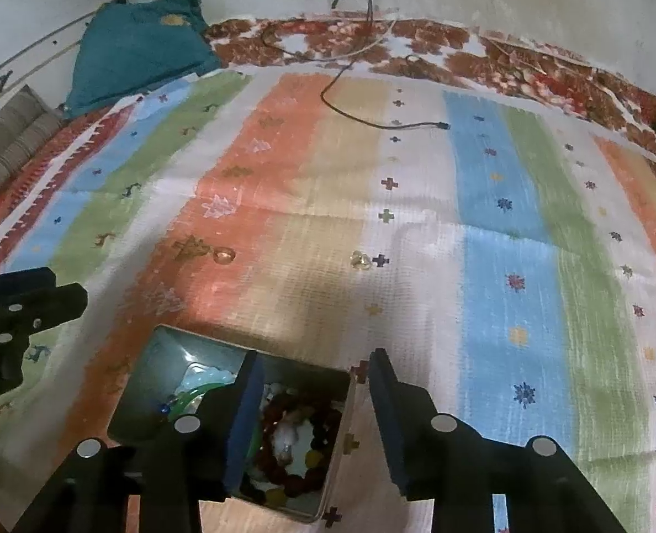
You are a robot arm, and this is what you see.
Could you check if the spot at pixel column 41, row 365 is closer to the camera than 20 centimeters? Format: JSON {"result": false}
From this vantage point, how far off is the spot at pixel column 359, row 526 in centimetres? A rough figure will do. Format: JSON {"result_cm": 18}
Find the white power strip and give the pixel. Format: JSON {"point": null}
Based on this photo, what's the distance between the striped bedspread located at column 488, row 305 and the spot at pixel column 252, row 243 in centimetres? A rough figure will do. Format: JSON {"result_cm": 24}
